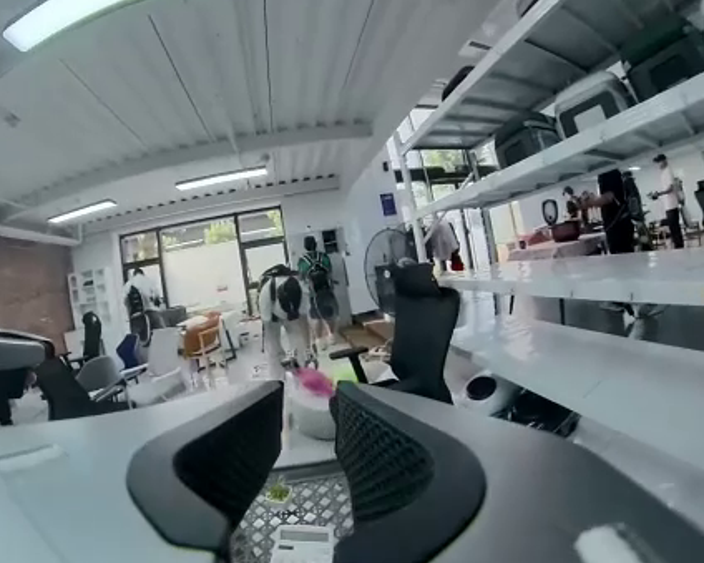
[request] Which of the point at (497,67) or the point at (379,132) is the shorter distance from the camera?
(A) the point at (379,132)
(B) the point at (497,67)
[reply] B
[request] farther from camera: the point at (215,118) or the point at (115,78)?
(A) the point at (215,118)
(B) the point at (115,78)
[reply] A
[request] Depth-wise, how much farther is the point at (244,213) than the point at (190,140)?
(A) 1.24 m
(B) 2.13 m
[reply] B
[request] If I'm looking through this camera, how far away is the point at (327,40)?
(A) 1.42 m
(B) 0.90 m
[reply] A
[request] how far apart the point at (379,132) and the point at (244,213)
(A) 2.87 m
(B) 7.72 m
(C) 4.71 m
(D) 1.75 m
[reply] A
[request] Say how far the point at (215,118) is from the point at (190,140).
(A) 0.49 m
(B) 0.26 m
[reply] A
